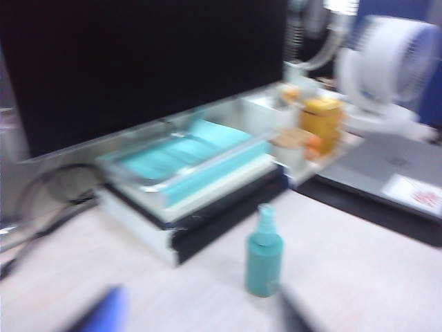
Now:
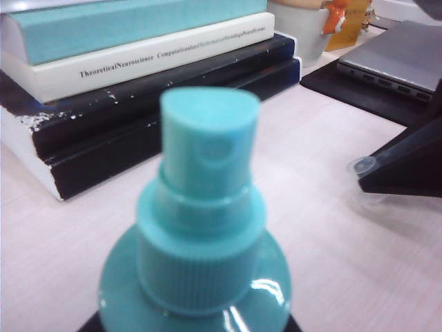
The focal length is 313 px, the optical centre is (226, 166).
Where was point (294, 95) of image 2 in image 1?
[287, 198]
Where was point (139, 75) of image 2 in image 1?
[207, 203]
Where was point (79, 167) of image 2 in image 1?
[185, 250]
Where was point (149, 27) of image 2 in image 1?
[210, 180]
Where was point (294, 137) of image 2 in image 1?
[287, 227]
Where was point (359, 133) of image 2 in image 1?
[325, 222]
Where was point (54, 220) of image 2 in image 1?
[177, 275]
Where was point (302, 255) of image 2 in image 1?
[286, 288]
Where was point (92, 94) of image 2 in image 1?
[188, 216]
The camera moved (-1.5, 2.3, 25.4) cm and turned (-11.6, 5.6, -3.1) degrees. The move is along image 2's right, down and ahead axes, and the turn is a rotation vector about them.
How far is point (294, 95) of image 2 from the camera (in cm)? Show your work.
In image 1: (287, 198)
Lens distortion: small
With the camera's turn undone = (287, 198) rotated by (11.6, -5.6, 3.1) degrees = (256, 137)
Parallax in y = 137 - 95 = 42 px
Pixels from centre = 137 - 166 = -29 px
Depth = (focal length · move down - pixels from centre · move ahead) / parallax = (313 · 2.3 - (-29) · 25.4) / 42 = (719.9 - (-736.6)) / 42 = 1456.5 / 42 = 34.7 cm
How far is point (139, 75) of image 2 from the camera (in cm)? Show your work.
In image 1: (207, 203)
Lens distortion: small
With the camera's turn undone = (207, 203) rotated by (11.6, -5.6, 3.1) degrees = (176, 138)
Parallax in y = 138 - 75 = 63 px
Pixels from centre = 138 - 166 = -28 px
Depth = (focal length · move down - pixels from centre · move ahead) / parallax = (313 · 2.3 - (-28) · 25.4) / 63 = (719.9 - (-711.2)) / 63 = 1431.1 / 63 = 22.7 cm
